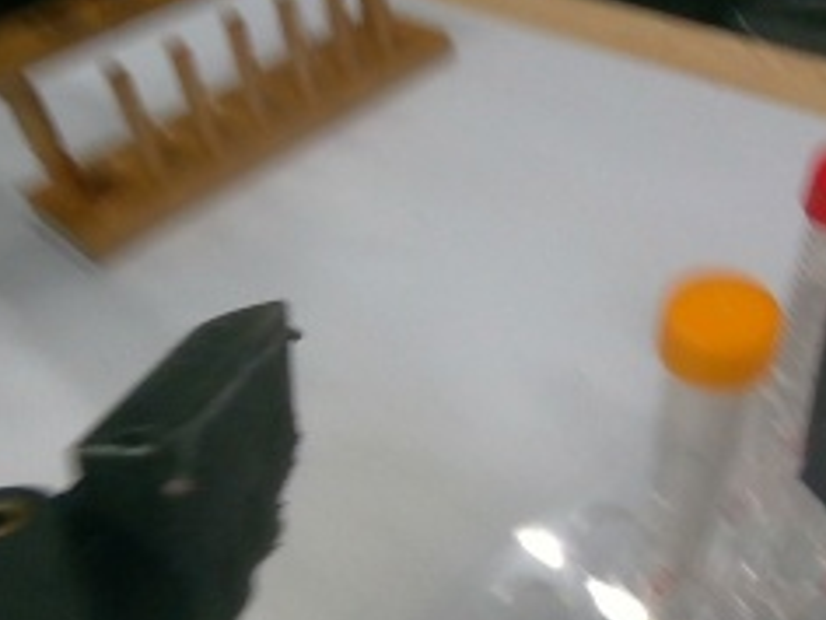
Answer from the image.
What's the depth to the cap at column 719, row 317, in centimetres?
13.2

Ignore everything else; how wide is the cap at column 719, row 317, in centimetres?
1.9

